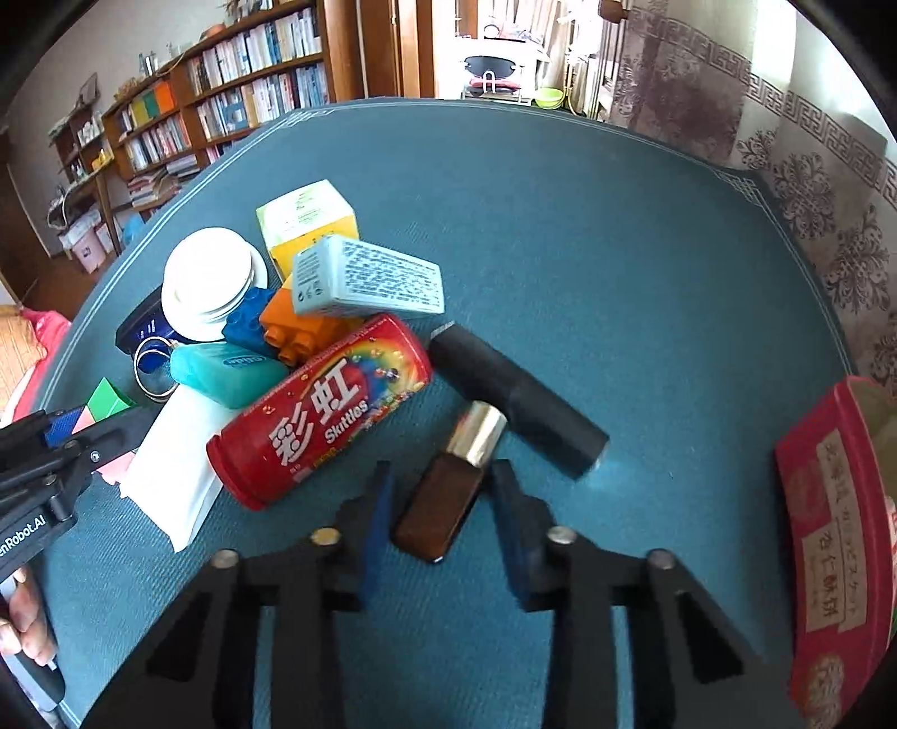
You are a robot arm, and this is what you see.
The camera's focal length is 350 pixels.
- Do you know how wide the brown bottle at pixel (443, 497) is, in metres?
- 0.018 metres
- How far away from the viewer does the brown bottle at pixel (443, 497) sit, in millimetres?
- 108 millimetres
